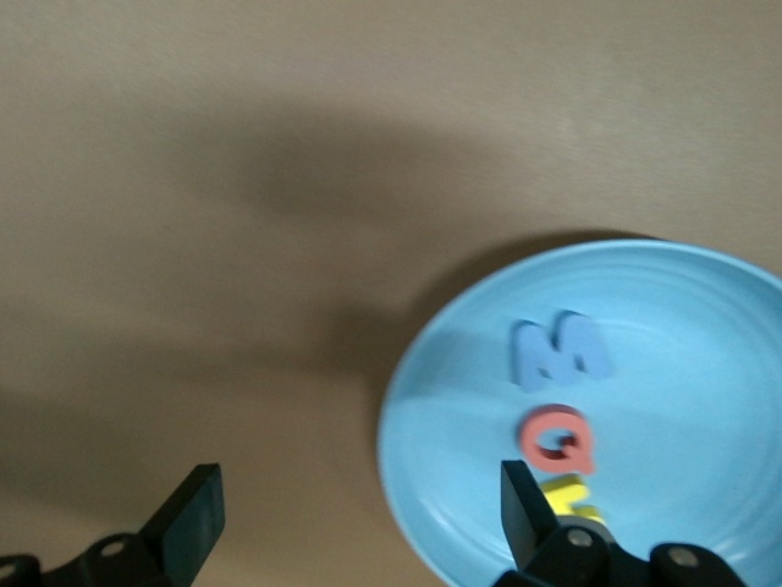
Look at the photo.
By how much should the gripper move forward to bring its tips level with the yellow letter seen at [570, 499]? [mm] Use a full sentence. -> In the pointing direction, the distance still to close between the jaws and the yellow letter seen at [570, 499] is 55 mm.
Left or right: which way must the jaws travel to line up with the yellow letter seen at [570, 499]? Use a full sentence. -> Measured against the claw, the yellow letter seen at [570, 499] lies right.
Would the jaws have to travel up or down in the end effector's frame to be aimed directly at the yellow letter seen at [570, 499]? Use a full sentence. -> For pointing at the yellow letter seen at [570, 499], the required vertical shift in the gripper frame is down.
